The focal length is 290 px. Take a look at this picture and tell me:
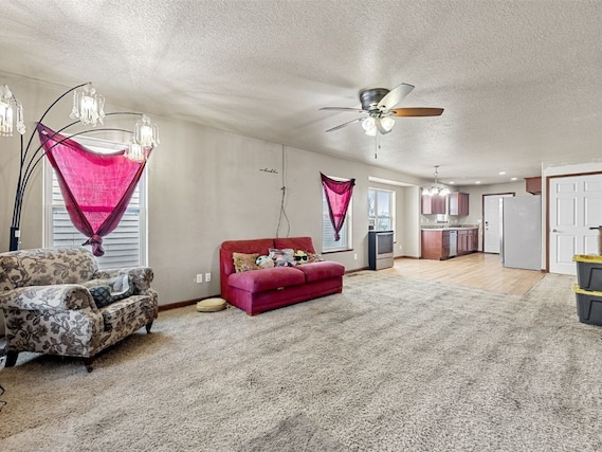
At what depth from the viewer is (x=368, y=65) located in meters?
2.41

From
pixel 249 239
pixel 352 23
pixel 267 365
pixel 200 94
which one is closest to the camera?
pixel 352 23

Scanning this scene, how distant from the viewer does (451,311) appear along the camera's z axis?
3582mm

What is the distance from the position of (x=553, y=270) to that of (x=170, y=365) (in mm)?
7602

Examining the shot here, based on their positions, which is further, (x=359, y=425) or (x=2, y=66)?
(x=2, y=66)

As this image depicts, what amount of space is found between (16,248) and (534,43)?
454 cm

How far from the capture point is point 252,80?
274cm

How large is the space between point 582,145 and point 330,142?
4.23m

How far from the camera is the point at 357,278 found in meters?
5.66

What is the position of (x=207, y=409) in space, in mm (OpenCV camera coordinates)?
(-565, 1115, 1767)

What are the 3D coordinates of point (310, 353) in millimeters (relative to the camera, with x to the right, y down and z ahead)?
(85, 1098, 2491)

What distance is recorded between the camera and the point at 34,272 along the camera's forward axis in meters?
2.45

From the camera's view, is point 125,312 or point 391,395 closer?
point 391,395

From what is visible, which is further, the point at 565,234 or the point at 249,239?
the point at 565,234

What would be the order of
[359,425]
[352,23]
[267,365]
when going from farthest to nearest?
[267,365] → [352,23] → [359,425]

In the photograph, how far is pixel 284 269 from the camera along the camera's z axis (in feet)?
12.6

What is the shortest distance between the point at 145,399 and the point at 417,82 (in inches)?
132

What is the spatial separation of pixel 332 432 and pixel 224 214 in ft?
11.0

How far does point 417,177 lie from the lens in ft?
27.4

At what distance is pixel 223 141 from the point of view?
4.31m

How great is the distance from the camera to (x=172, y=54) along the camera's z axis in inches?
91.5

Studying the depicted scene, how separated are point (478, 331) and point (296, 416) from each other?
2.23 meters

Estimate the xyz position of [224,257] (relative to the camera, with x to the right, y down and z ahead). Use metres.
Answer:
(-1.05, 0.44, 4.00)
